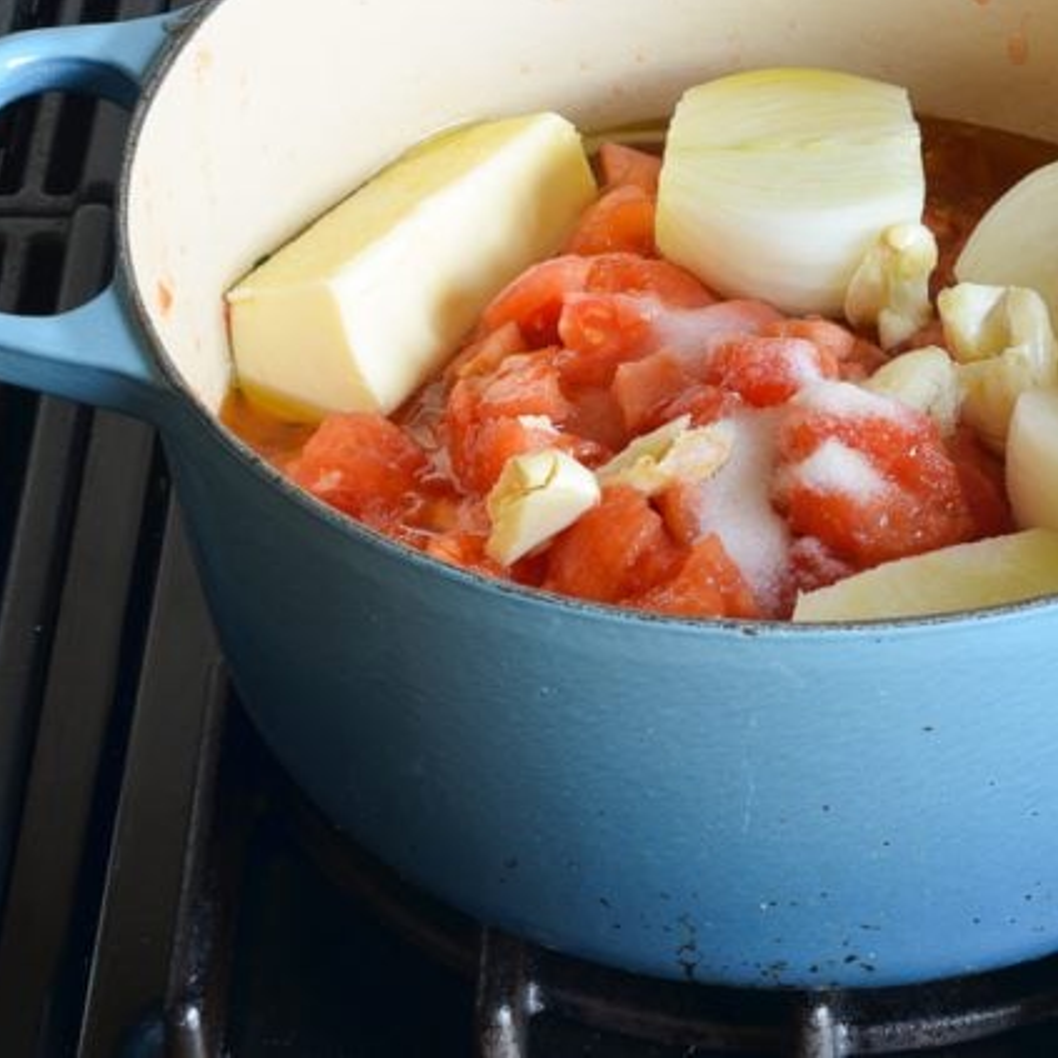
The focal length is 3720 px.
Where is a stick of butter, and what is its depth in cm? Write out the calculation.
Location: (406, 266)
Opposite edges: (243, 391), (579, 133)
Size in the image = sqrt((579 - 243)**2 + (391 - 133)**2) = 424 px
Physical size ~ 9.1 cm
Distance from the camera = focal length * physical size / size in the image = 3720 * 9.1 / 424 = 79.8 cm
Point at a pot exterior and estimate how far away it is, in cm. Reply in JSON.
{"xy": [814, 739], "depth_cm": 64.0}
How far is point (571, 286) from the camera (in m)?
0.79
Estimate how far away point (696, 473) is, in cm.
72.0
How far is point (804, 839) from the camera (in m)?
0.66
